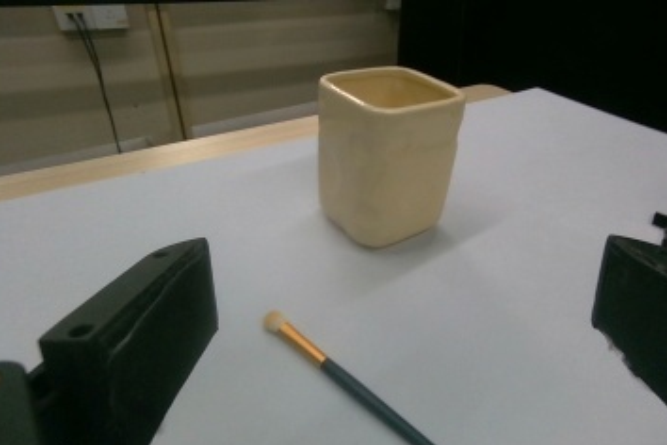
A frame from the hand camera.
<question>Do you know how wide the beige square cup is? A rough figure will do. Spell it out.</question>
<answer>ten centimetres</answer>
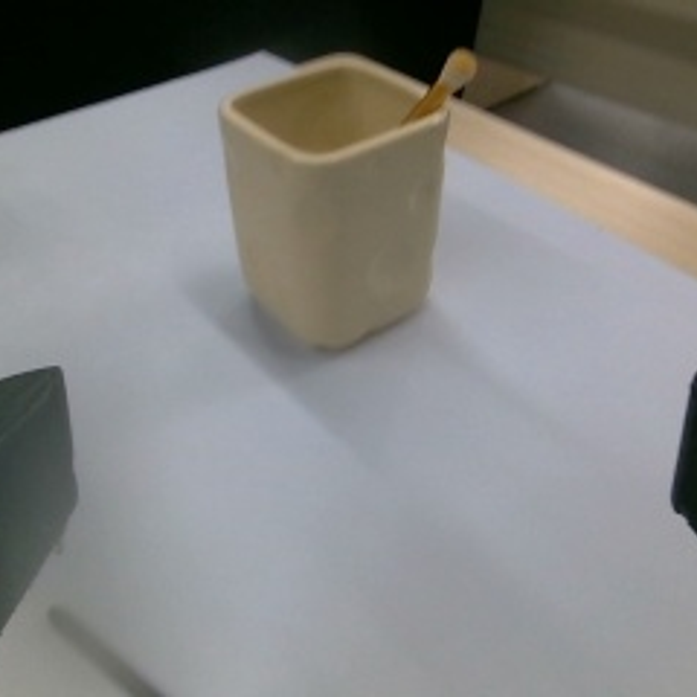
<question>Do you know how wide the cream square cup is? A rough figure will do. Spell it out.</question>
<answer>ten centimetres</answer>
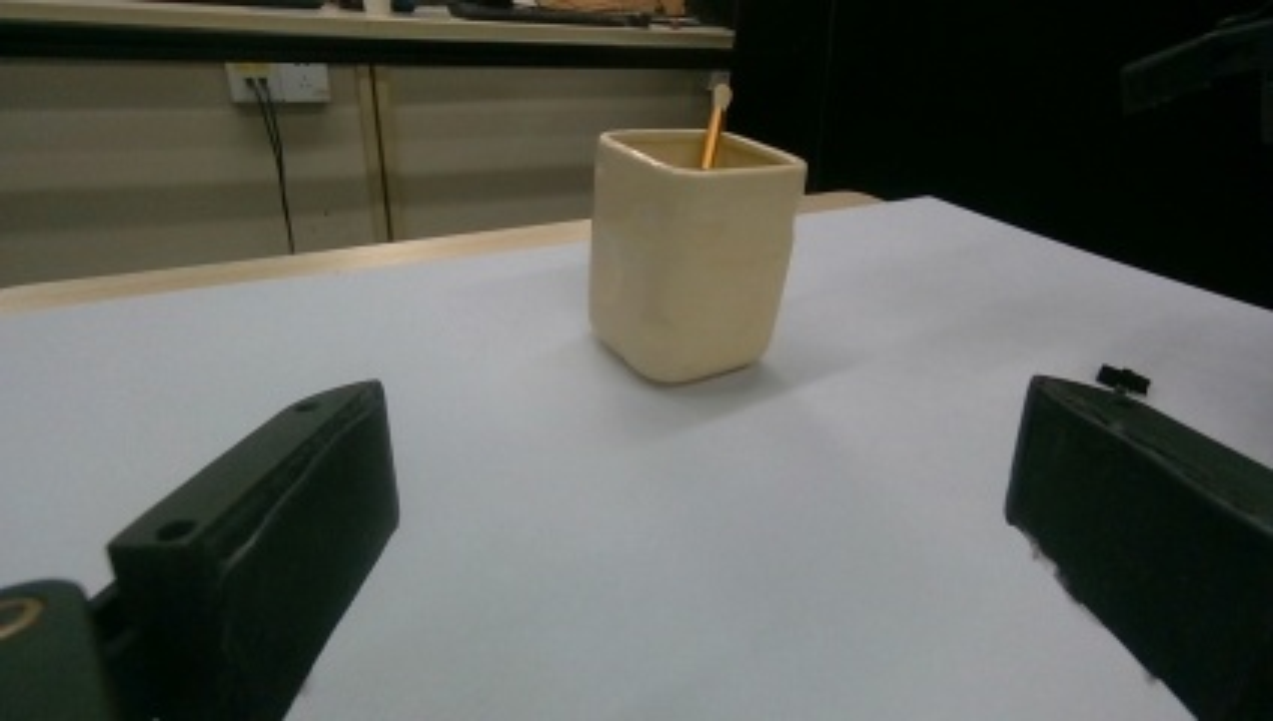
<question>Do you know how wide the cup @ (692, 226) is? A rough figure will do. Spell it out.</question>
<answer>ten centimetres</answer>
